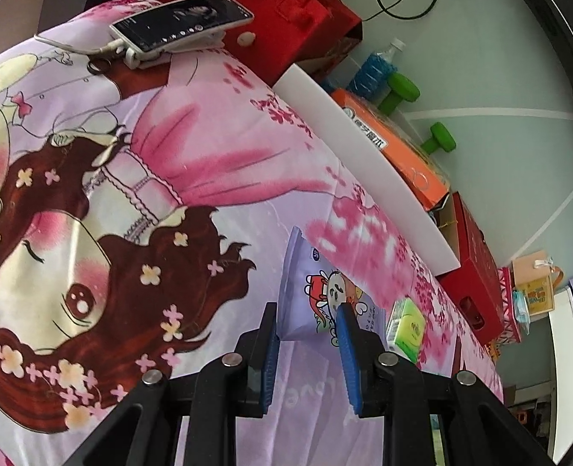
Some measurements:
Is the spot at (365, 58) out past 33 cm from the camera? Yes
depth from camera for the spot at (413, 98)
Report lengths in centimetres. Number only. 43.5
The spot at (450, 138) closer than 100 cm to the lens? Yes
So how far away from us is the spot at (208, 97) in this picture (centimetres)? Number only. 21.7
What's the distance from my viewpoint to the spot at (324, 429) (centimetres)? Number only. 15.5
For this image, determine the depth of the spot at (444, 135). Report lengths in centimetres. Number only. 46.6
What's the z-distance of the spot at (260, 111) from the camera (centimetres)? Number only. 25.4
